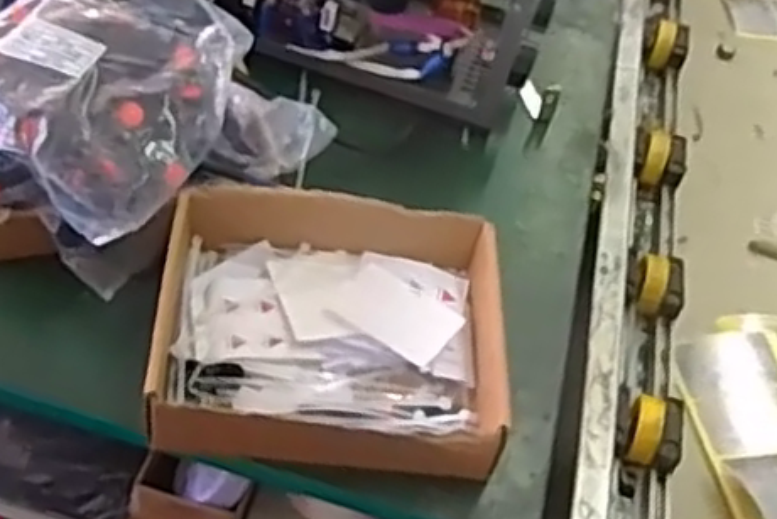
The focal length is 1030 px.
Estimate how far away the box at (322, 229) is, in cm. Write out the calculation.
Opposite edges: (150, 337), (506, 335)
True span ~ 22.7 cm
Span in the image = sqrt((506 - 150)**2 + (337 - 335)**2) = 356 px
Distance = focal length * true span / span in the image = 1030 * 22.7 / 356 = 65.7 cm
